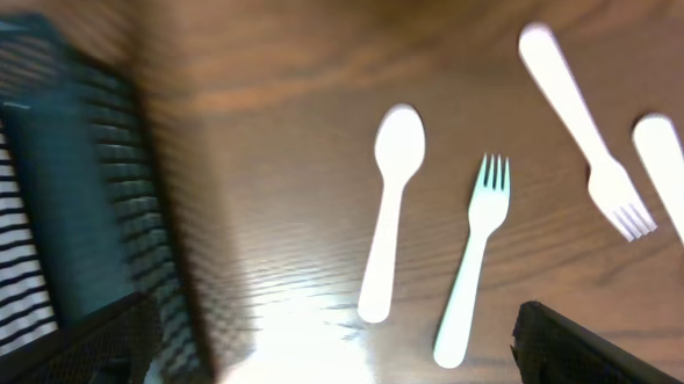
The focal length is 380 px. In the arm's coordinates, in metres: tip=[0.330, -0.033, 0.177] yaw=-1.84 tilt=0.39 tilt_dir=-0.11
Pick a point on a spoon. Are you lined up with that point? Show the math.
Spoon: pixel (401, 137)
Going straight down, the gripper lands at: (351, 224)
Gap right in the image ≈ 0.035 m
Gap up in the image ≈ 0.065 m
Image right, in the arm's axes = (cos(yaw), sin(yaw)) = (cos(-1.84), sin(-1.84)) = (-0.266, -0.964)
Image up, in the arm's axes = (-sin(yaw), cos(yaw)) = (0.964, -0.266)
Move = gap right × image right + gap up × image up = 0.035 × (-0.266, -0.964) + 0.065 × (0.964, -0.266) = (0.053, -0.051) m
Goal = tip + move = (0.330, -0.033) + (0.053, -0.051) = (0.383, -0.084) m
Distance to move = √(0.053² + (-0.051)²) = 0.074 m
Lined up (within 0.02 m)? 0.074 ≥ 0.02, so no
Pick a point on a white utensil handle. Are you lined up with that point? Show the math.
White utensil handle: pixel (540, 52)
Going straight down, the gripper lands at: (351, 224)
Gap right in the image ≈ 0.131 m
Gap up in the image ≈ 0.124 m
Image right, in the arm's axes = (cos(yaw), sin(yaw)) = (cos(-1.84), sin(-1.84)) = (-0.266, -0.964)
Image up, in the arm's axes = (-sin(yaw), cos(yaw)) = (0.964, -0.266)
Move = gap right × image right + gap up × image up = 0.131 × (-0.266, -0.964) + 0.124 × (0.964, -0.266) = (0.085, -0.159) m
Goal = tip + move = (0.330, -0.033) + (0.085, -0.159) = (0.415, -0.192) m
Distance to move = √(0.085² + (-0.159)²) = 0.180 m
Lined up (within 0.02 m)? 0.180 ≥ 0.02, so no
